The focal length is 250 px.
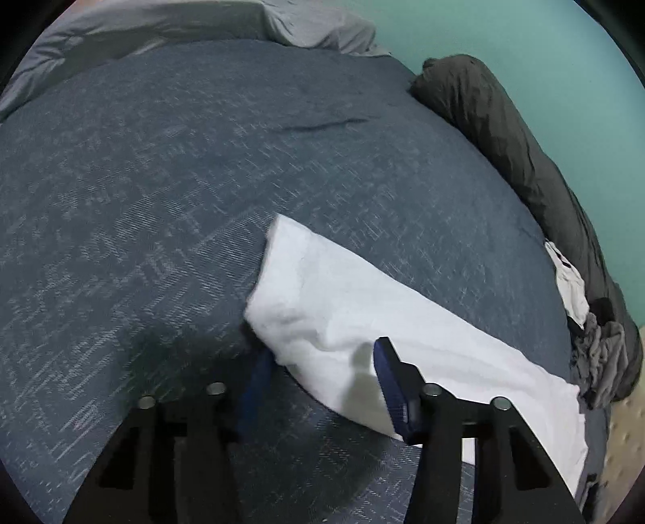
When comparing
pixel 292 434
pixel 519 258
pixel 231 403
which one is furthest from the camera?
pixel 519 258

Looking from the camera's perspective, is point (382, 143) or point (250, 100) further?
point (382, 143)

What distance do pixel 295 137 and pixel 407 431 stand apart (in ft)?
0.665

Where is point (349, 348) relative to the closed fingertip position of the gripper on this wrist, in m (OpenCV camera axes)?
(0.014, 0.001, -0.011)

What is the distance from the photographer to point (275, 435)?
94mm

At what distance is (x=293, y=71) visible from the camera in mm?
246

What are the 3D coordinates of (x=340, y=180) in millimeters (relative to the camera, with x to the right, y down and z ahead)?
(13, -70, 177)

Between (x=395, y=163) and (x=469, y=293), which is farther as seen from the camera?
(x=395, y=163)

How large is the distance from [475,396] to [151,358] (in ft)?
0.645

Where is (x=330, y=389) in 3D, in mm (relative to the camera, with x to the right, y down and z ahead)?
(4, 55, 110)

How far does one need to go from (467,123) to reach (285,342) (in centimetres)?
65.9

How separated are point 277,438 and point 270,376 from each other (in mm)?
30

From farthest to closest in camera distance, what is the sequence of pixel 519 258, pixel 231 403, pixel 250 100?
pixel 519 258, pixel 250 100, pixel 231 403

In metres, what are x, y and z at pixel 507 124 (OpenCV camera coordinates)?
(0.457, -0.371, 0.405)

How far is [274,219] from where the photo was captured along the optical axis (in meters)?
0.136

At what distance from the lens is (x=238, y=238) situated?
0.125 meters

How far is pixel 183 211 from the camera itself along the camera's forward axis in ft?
0.381

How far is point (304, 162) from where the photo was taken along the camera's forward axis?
17.0 centimetres

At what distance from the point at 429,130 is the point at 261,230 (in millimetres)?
388

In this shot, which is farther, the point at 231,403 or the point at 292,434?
the point at 292,434

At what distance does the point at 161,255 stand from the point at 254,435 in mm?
94

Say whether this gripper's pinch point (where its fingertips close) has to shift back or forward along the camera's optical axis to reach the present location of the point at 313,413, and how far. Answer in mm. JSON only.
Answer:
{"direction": "back", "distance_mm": 26}

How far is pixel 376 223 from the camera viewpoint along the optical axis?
0.172 m

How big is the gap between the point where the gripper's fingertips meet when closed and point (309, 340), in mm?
19

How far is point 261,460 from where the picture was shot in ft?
0.282

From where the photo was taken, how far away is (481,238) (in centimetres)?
24.2

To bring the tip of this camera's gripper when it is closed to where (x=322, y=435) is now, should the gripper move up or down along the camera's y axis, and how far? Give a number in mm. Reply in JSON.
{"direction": "down", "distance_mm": 42}
